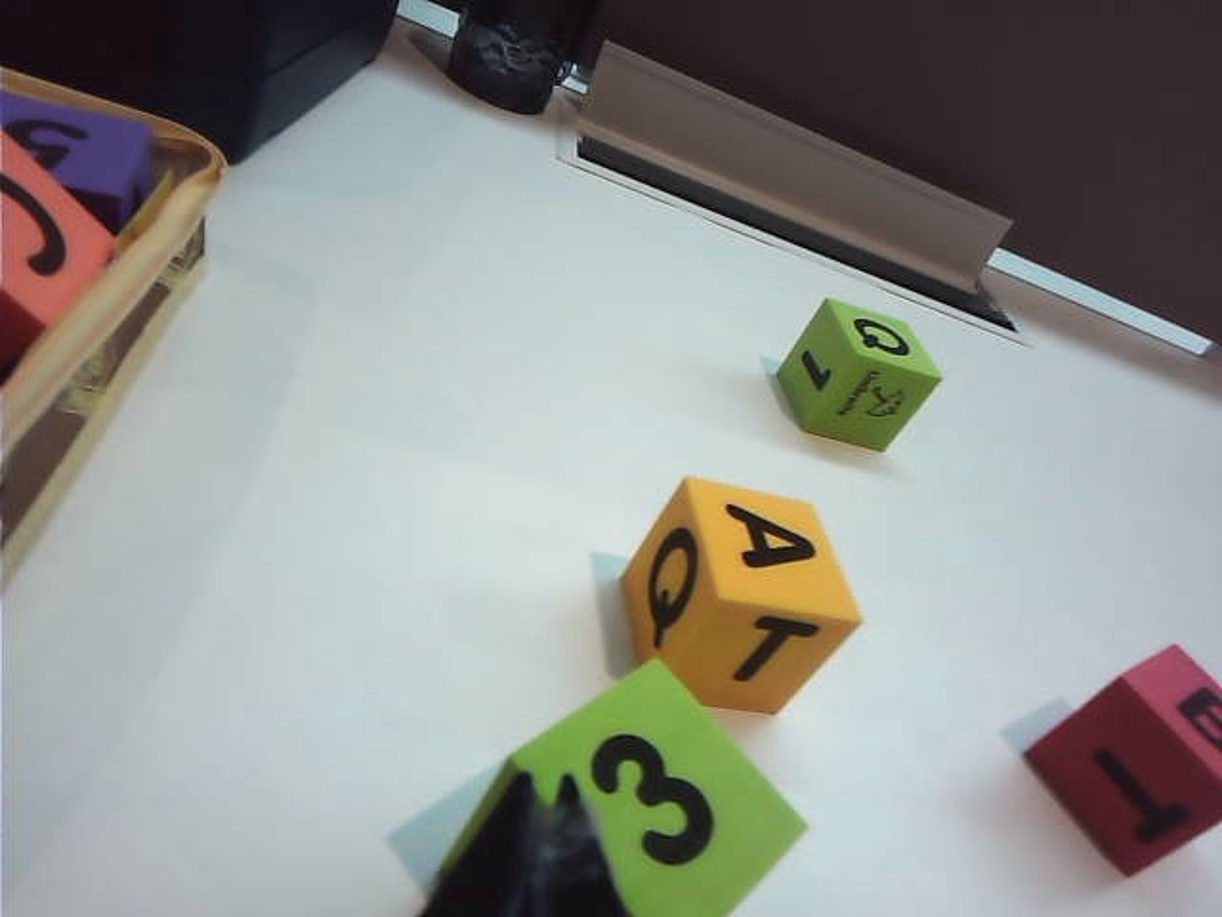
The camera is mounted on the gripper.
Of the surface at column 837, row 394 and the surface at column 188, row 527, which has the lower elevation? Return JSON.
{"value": "surface at column 188, row 527"}
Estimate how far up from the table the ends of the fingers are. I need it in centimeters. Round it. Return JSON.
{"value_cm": 12}
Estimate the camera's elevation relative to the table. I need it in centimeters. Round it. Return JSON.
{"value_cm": 20}
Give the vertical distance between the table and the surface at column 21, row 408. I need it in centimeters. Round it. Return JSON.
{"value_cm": 5}
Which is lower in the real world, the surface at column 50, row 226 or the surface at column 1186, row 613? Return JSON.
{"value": "surface at column 1186, row 613"}
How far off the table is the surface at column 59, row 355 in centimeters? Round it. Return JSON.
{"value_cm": 5}
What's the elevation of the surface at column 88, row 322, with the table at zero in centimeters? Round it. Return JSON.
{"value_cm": 5}
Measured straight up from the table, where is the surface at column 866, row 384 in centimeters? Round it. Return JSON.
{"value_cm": 4}
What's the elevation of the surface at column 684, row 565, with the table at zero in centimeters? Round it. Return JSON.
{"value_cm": 4}
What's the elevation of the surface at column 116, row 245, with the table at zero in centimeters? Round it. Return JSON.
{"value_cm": 4}
